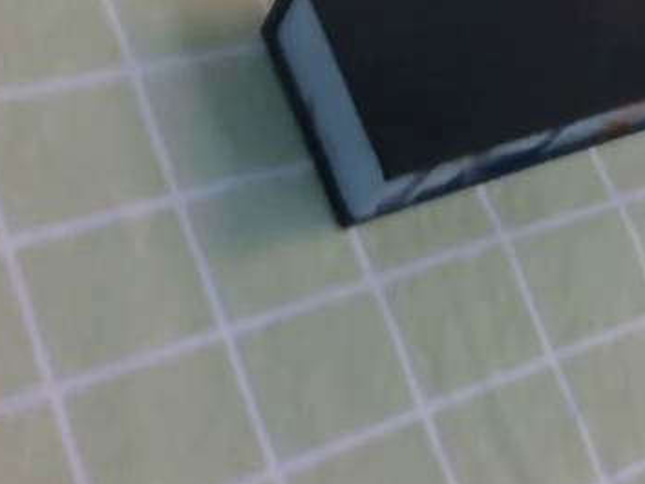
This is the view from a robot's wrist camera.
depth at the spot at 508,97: 12 inches
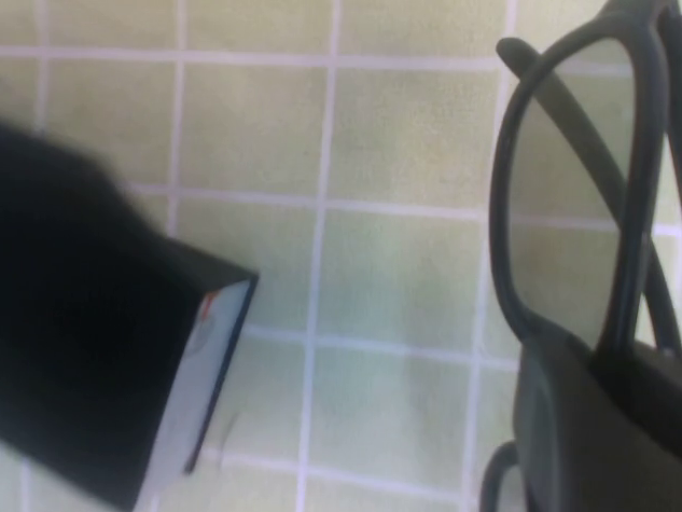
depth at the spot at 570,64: 7 inches
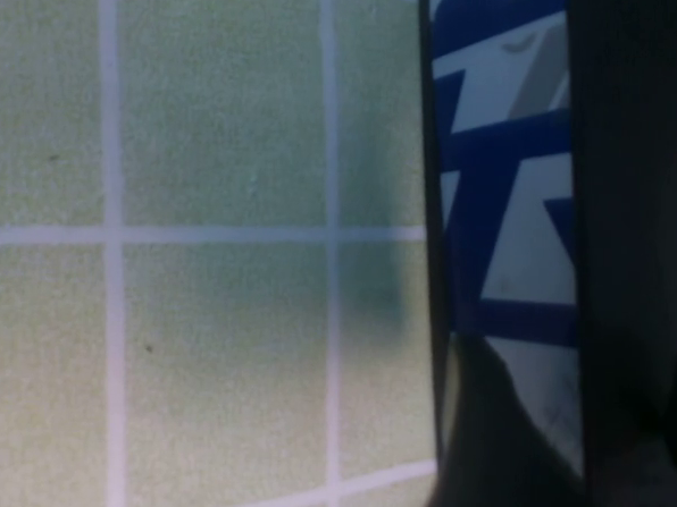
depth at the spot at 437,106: 5 inches
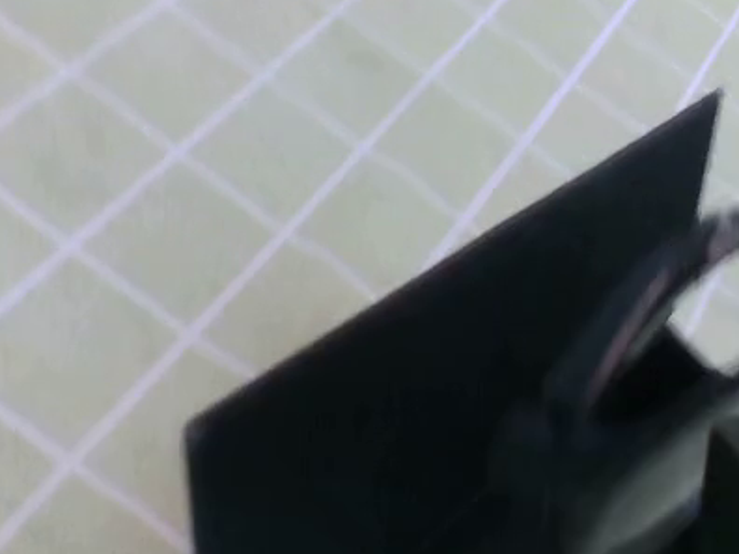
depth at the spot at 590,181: 10 inches
